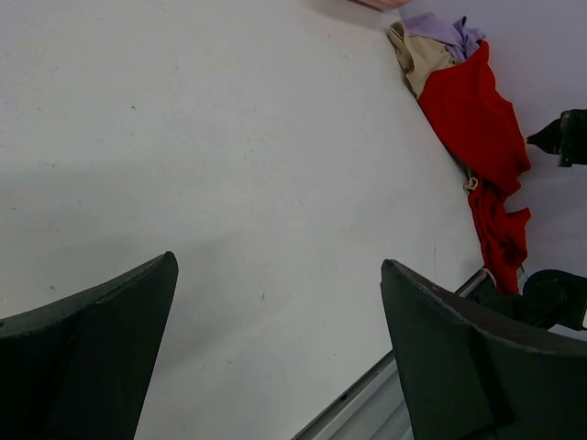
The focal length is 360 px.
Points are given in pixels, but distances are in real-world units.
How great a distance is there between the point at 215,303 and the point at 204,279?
0.81 inches

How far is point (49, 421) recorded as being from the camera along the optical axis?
0.246ft

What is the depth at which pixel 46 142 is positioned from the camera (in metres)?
0.224

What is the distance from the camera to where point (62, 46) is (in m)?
0.248

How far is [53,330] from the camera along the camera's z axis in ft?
0.243

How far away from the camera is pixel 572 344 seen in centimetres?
6.6

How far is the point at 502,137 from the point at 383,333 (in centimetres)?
44.7

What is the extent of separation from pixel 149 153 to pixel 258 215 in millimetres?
103

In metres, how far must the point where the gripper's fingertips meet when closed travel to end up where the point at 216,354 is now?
0.141

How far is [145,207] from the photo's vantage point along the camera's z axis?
254 millimetres

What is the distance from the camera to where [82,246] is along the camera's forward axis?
0.722ft

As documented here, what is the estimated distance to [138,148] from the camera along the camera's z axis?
0.264 meters

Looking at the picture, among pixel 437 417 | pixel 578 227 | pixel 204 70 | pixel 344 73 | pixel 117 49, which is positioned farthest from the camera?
pixel 578 227

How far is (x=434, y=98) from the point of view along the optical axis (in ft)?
2.039

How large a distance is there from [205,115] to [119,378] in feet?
0.833

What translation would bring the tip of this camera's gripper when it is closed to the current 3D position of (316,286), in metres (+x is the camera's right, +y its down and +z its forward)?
(0.029, 0.043, 0.191)

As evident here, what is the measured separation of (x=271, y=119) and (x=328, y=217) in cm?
11.8

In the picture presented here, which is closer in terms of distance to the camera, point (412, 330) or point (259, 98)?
point (412, 330)

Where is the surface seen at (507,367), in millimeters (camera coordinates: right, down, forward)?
(37, 25, 61)

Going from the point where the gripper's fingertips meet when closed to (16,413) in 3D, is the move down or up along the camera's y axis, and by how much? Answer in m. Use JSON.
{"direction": "down", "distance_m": 0.018}

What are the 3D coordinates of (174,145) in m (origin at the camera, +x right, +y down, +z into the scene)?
(-0.093, -0.061, 0.284)

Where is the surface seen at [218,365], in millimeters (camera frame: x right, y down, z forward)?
(-52, 102, 255)

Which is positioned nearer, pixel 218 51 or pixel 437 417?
pixel 437 417

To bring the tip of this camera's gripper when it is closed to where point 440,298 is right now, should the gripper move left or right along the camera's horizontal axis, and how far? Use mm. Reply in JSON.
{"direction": "right", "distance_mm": 47}

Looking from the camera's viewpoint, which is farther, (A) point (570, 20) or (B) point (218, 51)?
(A) point (570, 20)

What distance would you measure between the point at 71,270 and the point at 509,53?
0.783m

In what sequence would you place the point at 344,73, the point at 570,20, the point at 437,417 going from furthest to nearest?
the point at 570,20 > the point at 344,73 > the point at 437,417
